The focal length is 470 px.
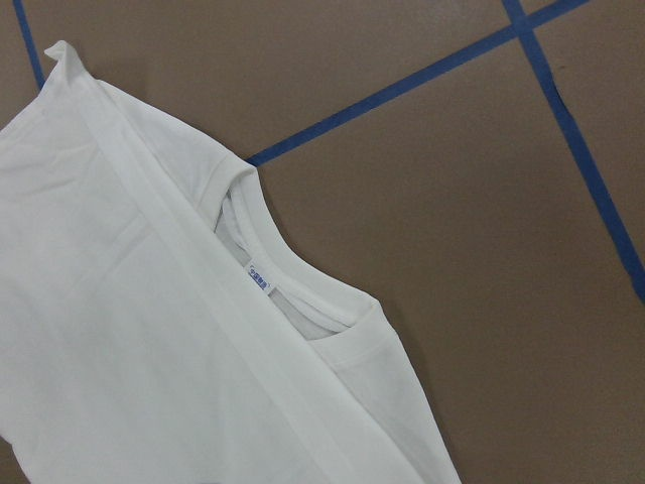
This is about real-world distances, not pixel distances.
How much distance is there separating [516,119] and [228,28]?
23.7 centimetres

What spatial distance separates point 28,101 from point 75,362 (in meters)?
0.25

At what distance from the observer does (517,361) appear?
1.010 ft

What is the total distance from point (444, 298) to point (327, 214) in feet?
0.34

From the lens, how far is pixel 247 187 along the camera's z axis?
0.37 meters

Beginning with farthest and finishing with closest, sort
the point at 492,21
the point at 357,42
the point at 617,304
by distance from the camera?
the point at 357,42 > the point at 492,21 > the point at 617,304

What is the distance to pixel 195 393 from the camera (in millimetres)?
377

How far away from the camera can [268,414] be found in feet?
1.17

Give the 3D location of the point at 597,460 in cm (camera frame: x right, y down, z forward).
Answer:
(17.2, 13.8, 29.2)

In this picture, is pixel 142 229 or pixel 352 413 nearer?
pixel 352 413

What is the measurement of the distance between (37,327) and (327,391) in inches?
10.97

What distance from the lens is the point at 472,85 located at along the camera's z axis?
32.4 cm

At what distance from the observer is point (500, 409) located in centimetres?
31.0

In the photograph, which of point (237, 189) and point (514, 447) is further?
point (237, 189)

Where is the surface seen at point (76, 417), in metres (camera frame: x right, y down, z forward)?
(-0.219, 0.157, 0.412)

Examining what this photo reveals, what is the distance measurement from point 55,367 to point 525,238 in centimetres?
40.7

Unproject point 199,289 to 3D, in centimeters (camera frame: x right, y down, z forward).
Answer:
(-10.1, 4.0, 37.8)

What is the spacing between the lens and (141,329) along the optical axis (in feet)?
1.29

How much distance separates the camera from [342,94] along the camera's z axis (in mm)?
351

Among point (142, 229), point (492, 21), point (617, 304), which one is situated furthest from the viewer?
point (142, 229)

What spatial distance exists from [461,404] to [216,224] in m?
0.23

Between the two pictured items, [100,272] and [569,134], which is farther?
[100,272]

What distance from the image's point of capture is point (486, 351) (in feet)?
1.03
